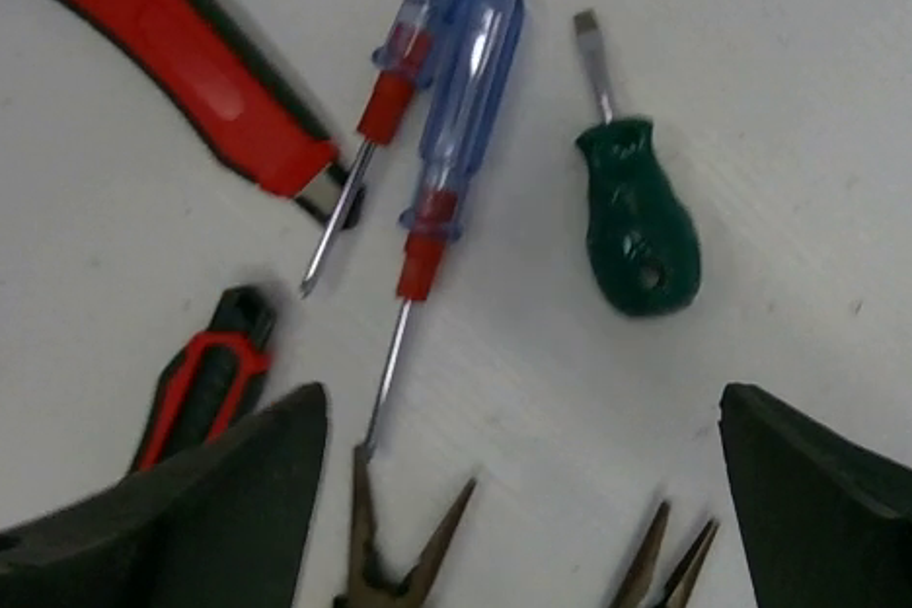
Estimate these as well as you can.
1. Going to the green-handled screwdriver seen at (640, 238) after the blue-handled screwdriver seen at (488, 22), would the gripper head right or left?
right
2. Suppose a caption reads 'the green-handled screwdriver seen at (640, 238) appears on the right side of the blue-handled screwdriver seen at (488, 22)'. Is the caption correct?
yes
